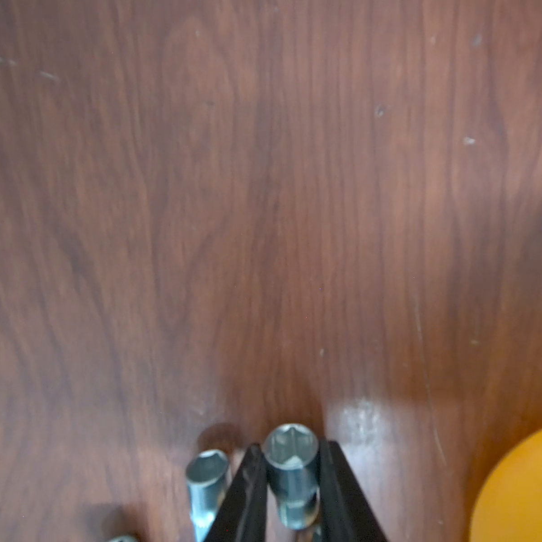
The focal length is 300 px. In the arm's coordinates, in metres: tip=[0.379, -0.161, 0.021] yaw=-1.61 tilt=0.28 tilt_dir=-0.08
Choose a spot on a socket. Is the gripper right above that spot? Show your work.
Socket: pixel (294, 468)
Going straight down, the gripper lands at: (297, 446)
Error right in the image ≈ -0.001 m
Error up in the image ≈ 0.002 m
Image right, in the arm's axes = (cos(yaw), sin(yaw)) = (cos(-1.61), sin(-1.61)) = (-0.039, -0.999)
Image up, in the arm's axes = (-sin(yaw), cos(yaw)) = (0.999, -0.039)
Move = error right * image right + error up * image up = -0.001 * (-0.039, -0.999) + 0.002 * (0.999, -0.039) = (0.002, 0.001) m
New position = tip + move = (0.379, -0.161) + (0.002, 0.001) = (0.381, -0.160) m
Length of the move = sqrt(0.002^2 + 0.001^2) = 0.002 m
Lined up (within 0.02 m)? 0.002 < 0.02, so yes
